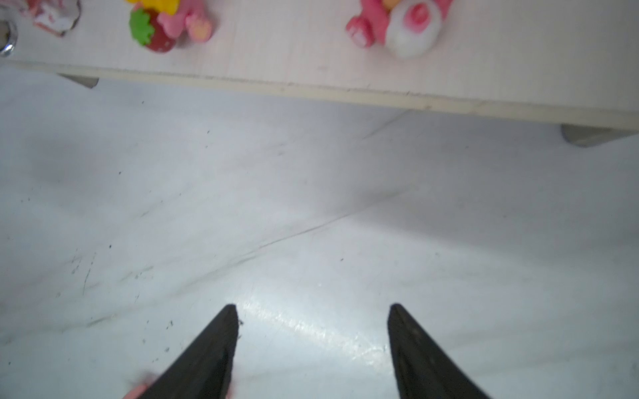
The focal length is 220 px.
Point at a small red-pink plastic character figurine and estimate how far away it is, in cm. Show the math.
Location: (402, 24)
Opposite edges: (346, 29), (441, 29)
Size in the image = 441 - 346 = 95 px
Actual size: about 4.4 cm
Distance = focal length * actual size / size in the image = 220 * 4.4 / 95 = 10.2 cm
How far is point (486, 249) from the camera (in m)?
0.156
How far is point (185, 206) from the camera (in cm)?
22.1
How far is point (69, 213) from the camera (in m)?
0.262
